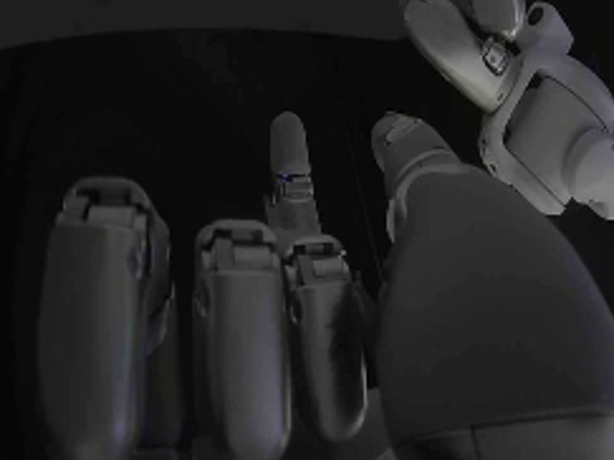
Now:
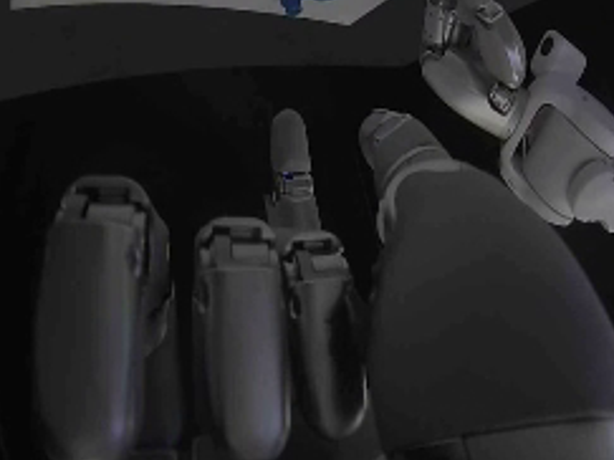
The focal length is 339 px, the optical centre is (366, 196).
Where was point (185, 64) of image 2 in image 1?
[173, 21]
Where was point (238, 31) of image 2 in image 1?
out of view
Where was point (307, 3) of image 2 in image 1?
out of view
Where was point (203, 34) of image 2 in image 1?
out of view
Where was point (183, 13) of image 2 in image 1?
out of view
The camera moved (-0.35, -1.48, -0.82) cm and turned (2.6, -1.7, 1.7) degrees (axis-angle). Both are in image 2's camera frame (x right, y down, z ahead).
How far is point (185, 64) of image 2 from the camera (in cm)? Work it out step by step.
In image 1: (173, 21)
Lens distortion: too large to triangulate
Estimated depth ≈ 35.6 cm
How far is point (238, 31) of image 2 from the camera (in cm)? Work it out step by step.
In image 1: out of view, so can't triangulate
Estimated depth ≈ 34.4 cm
